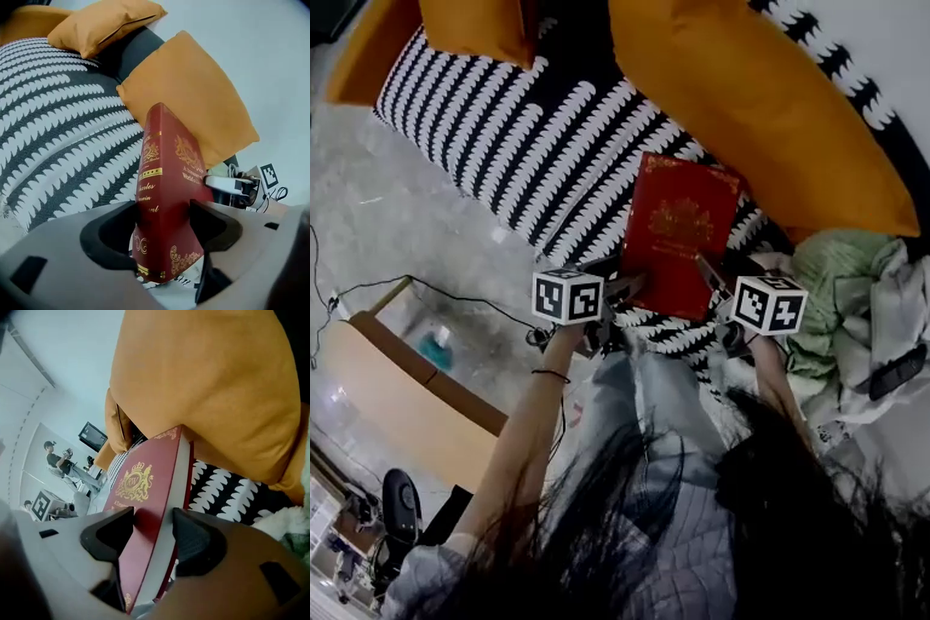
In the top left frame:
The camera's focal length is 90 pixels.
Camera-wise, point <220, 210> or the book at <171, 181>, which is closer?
point <220, 210>

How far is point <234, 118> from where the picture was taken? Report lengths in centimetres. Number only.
21.5

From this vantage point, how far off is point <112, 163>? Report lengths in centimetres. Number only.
20.7

